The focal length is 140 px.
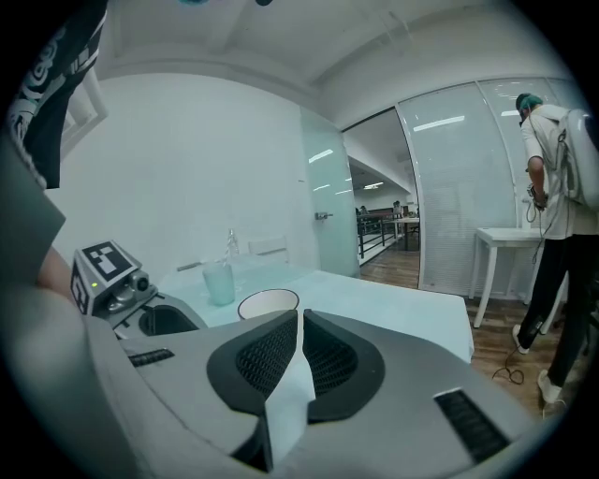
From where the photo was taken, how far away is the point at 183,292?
0.41 meters

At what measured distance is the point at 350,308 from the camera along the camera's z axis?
27.8 centimetres

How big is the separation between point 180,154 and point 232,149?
40.4 centimetres

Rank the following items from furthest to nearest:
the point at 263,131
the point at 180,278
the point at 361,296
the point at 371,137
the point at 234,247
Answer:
the point at 371,137, the point at 263,131, the point at 234,247, the point at 180,278, the point at 361,296

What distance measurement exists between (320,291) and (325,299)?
4.5 centimetres

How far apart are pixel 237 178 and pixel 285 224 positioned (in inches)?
22.42

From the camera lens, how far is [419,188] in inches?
46.81

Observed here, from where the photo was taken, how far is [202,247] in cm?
87.1

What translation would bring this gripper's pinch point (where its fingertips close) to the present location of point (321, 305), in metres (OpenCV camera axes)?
(0.056, 0.097, 0.198)

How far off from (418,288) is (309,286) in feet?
5.57

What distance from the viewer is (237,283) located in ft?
1.56

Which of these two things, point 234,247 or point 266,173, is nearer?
point 234,247

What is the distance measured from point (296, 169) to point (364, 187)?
309.3cm

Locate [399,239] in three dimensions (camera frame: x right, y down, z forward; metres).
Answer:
(3.188, -0.022, 4.004)

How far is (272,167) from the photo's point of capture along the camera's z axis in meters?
1.18

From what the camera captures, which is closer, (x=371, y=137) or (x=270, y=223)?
(x=270, y=223)

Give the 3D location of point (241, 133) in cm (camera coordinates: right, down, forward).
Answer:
(-49.5, -91.3, 99.6)

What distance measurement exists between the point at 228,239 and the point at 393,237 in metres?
4.61

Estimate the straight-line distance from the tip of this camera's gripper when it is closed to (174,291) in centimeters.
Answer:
58.0

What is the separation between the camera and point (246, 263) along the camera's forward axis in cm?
73.4

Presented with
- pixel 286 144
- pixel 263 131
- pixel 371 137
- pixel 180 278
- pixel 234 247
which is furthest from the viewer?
pixel 371 137

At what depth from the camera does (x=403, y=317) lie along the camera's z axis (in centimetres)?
20.8

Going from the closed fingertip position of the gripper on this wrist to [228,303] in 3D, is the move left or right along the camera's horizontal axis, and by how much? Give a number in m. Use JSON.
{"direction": "left", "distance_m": 0.179}

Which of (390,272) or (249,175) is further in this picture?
(390,272)

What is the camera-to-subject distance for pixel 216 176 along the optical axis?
2.992ft

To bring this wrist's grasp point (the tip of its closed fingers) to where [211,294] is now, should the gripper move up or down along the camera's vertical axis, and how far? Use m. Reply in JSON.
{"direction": "down", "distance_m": 0.090}

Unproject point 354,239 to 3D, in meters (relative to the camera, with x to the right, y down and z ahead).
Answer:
(0.744, -0.009, 1.863)
